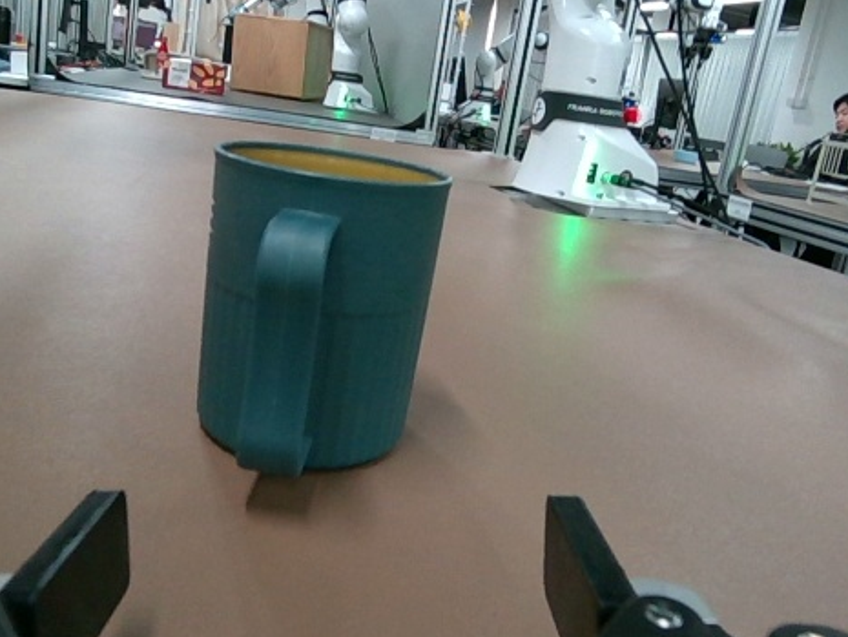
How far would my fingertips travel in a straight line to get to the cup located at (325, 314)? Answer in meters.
~0.068 metres
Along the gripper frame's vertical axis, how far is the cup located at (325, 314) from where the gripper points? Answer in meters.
0.034 metres up
